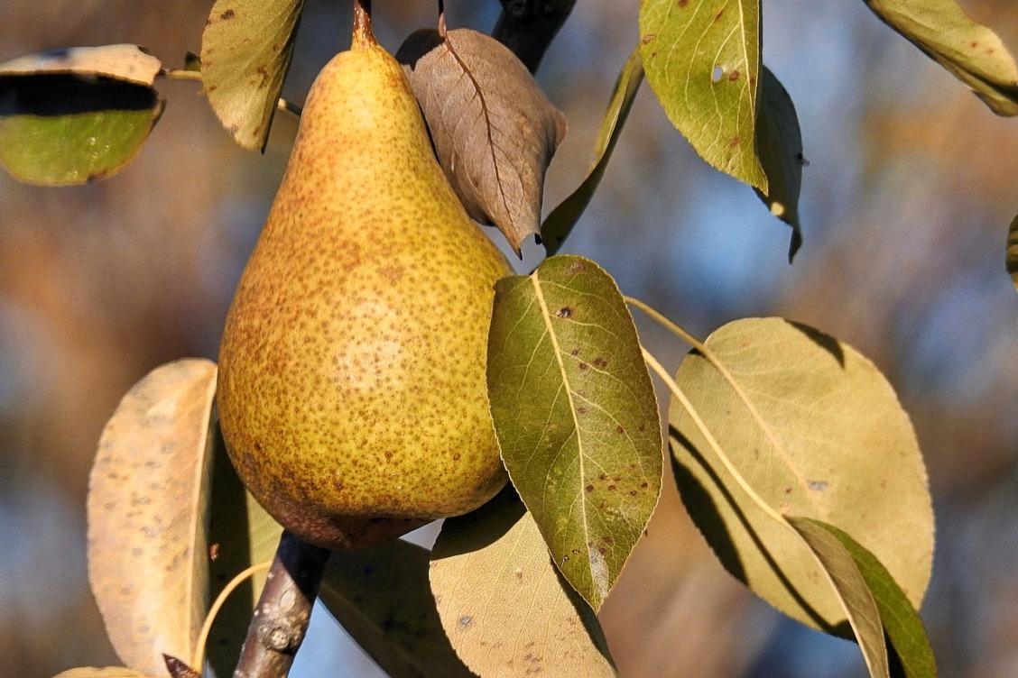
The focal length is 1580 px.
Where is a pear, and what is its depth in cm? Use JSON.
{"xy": [364, 325], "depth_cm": 29.8}
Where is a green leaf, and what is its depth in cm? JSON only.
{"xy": [577, 415], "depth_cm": 29.7}
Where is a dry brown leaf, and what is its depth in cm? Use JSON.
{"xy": [485, 126], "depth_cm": 33.0}
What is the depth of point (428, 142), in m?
0.34
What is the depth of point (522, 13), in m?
0.36
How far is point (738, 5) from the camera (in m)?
0.31
